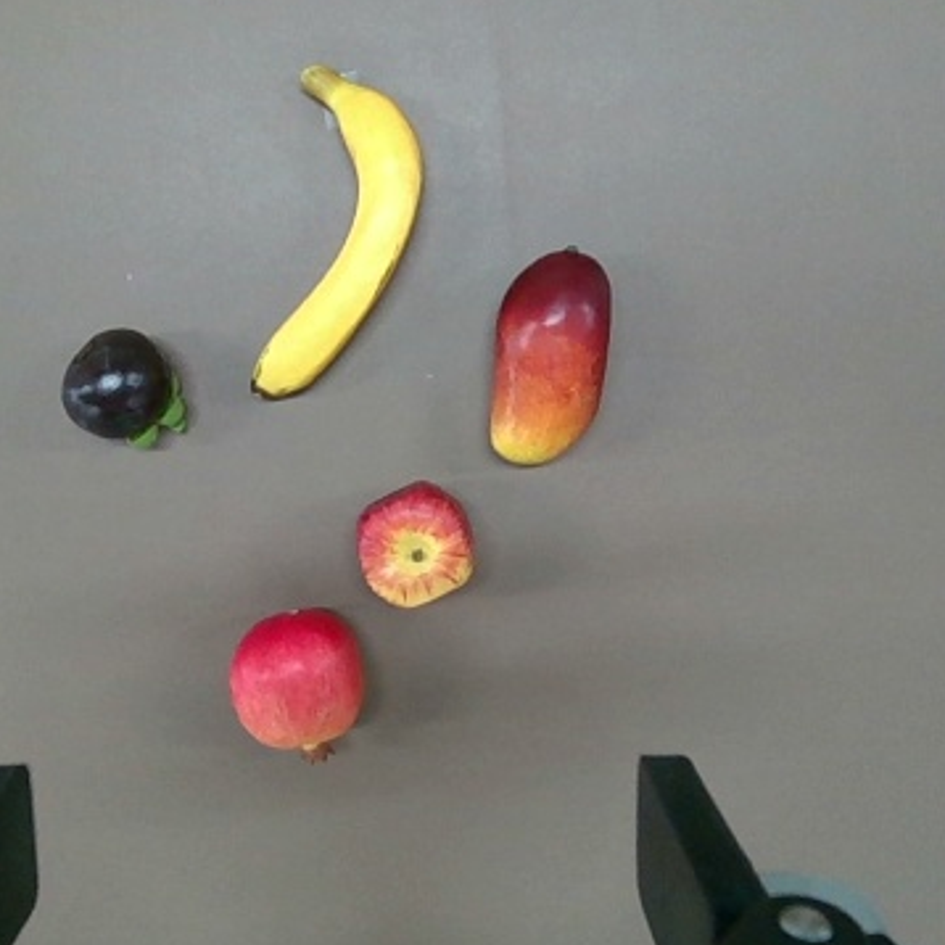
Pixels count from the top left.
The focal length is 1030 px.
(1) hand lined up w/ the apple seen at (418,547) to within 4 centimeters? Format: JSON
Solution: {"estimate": false}
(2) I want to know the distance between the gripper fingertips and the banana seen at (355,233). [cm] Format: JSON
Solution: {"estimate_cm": 44}
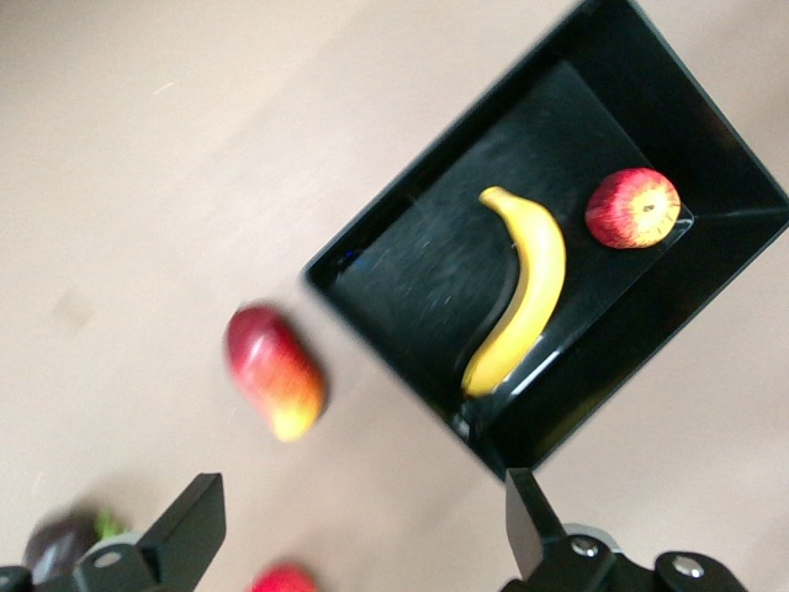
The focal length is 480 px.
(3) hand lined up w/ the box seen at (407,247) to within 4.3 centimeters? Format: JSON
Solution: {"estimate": false}
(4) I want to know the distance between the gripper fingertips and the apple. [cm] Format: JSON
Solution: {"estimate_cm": 34}
